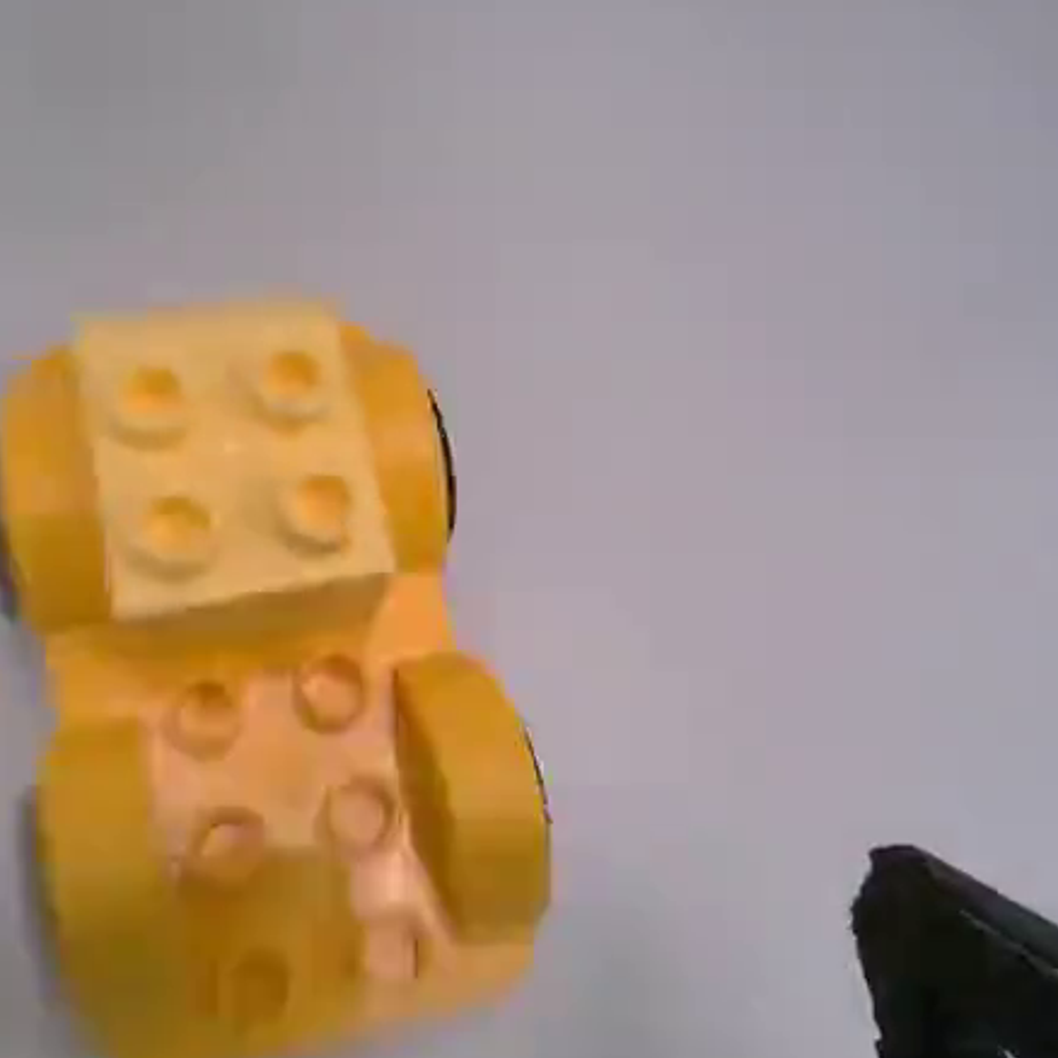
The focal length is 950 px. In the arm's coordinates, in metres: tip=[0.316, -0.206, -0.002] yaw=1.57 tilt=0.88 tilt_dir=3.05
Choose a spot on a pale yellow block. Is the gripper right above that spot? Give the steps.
Pale yellow block: at (240, 472)
Spot straight below the gripper: (393, 913)
Gap right in the picture ≈ -0.019 m
Gap up in the picture ≈ 0.046 m
Picture right, in the arm's axes = (cos(yaw), sin(yaw)) = (cos(1.57), sin(1.57)) = (0.001, 1.000)
Picture up, in the arm's axes = (-sin(yaw), cos(yaw)) = (-1.000, 0.001)
Move = gap right × picture right + gap up × picture up = -0.019 × (0.001, 1.000) + 0.046 × (-1.000, 0.001) = (-0.046, -0.019) m
New position = tip + move = (0.316, -0.206) + (-0.046, -0.019) = (0.270, -0.225) m
Distance to move = √((-0.046)² + (-0.019)²) = 0.050 m
Lined up (within 0.02 m)? 0.050 ≥ 0.02, so no
